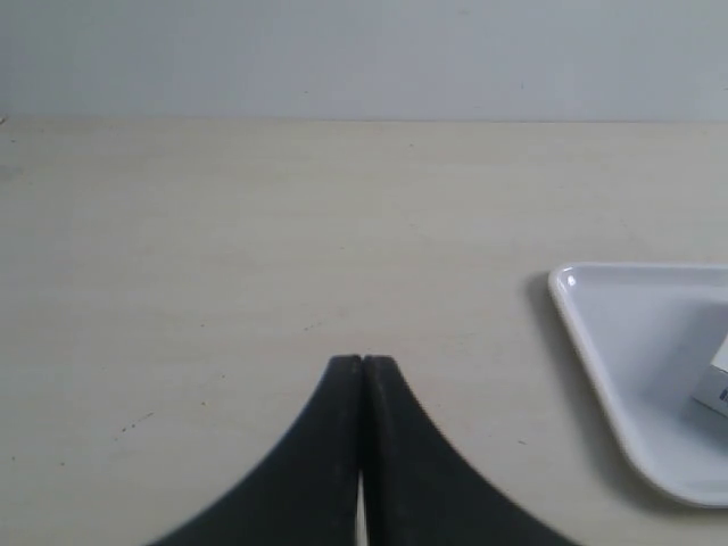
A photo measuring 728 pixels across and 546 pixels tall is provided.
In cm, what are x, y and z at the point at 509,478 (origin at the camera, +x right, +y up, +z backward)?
(7.7, -12.1, -29.5)

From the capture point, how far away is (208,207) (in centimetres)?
50.8

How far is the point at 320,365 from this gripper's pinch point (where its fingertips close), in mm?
241

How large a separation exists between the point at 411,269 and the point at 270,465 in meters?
0.367

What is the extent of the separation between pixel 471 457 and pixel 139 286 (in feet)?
0.867

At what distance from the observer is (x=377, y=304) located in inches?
15.92

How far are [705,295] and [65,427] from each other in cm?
43.6

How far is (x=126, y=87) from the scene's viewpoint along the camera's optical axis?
0.646 metres

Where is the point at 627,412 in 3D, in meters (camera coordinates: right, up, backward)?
(0.156, -0.096, -0.331)

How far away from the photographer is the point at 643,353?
371mm

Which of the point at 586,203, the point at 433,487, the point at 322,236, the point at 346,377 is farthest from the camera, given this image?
the point at 586,203

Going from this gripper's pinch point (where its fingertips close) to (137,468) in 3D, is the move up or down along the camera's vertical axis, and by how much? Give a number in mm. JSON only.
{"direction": "down", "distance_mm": 84}

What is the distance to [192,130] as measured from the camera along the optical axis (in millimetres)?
644

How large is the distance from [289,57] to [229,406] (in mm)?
432

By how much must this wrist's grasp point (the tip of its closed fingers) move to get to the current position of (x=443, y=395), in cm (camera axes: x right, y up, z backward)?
(4.7, -5.7, -21.9)

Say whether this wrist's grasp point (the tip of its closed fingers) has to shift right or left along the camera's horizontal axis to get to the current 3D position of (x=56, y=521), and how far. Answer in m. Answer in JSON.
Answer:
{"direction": "left", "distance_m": 0.149}

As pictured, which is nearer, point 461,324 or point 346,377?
point 346,377

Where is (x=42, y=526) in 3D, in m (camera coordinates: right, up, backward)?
(-0.153, -0.134, -0.271)

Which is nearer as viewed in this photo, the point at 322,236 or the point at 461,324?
the point at 461,324

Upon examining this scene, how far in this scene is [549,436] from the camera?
317 millimetres

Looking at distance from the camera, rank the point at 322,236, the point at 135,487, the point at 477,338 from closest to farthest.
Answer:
1. the point at 135,487
2. the point at 477,338
3. the point at 322,236

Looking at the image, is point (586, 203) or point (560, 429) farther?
point (586, 203)

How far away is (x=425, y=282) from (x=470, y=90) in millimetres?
330

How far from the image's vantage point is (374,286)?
1.381 ft

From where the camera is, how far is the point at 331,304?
0.403 m

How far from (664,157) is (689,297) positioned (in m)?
0.250

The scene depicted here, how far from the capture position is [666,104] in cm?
68.3
